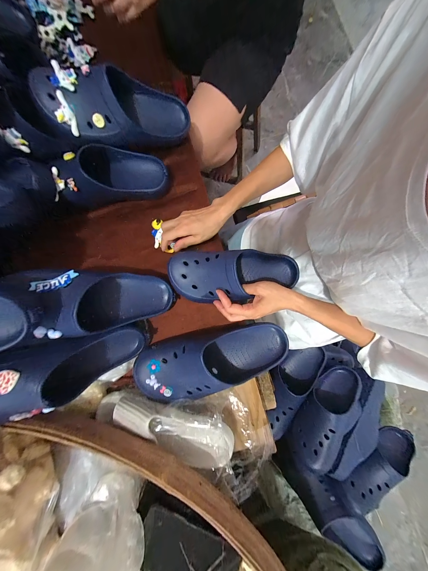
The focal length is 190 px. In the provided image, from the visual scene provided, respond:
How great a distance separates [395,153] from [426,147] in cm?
3.4

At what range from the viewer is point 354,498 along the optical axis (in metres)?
0.487

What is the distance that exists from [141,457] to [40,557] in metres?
0.273

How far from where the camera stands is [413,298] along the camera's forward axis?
7.94 inches

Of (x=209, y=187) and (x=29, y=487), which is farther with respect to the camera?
(x=209, y=187)

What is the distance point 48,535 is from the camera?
33.7 centimetres

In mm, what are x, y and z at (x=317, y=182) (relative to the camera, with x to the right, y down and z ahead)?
(196, -195, 359)

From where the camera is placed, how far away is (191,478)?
0.997 feet

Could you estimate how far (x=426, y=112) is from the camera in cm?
16.4

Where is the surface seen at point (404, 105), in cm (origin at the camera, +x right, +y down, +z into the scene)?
(18.4, -17.4, 18.3)

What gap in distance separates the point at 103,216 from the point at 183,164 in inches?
9.19

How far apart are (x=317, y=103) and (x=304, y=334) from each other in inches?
17.74

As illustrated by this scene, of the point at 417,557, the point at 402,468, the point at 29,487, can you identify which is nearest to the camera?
the point at 29,487

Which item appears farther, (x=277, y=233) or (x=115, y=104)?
(x=277, y=233)

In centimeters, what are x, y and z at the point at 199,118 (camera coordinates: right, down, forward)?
(-3.9, -45.6, 51.5)

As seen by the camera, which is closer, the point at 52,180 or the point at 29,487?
the point at 29,487

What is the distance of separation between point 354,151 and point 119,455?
545 millimetres

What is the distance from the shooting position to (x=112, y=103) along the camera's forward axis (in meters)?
0.358

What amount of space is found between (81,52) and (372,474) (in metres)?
1.370

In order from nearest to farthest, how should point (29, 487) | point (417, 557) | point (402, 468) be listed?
point (29, 487) < point (402, 468) < point (417, 557)

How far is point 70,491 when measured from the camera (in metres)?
0.369

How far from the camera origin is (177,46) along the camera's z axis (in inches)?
21.00

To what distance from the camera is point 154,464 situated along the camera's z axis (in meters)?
0.286
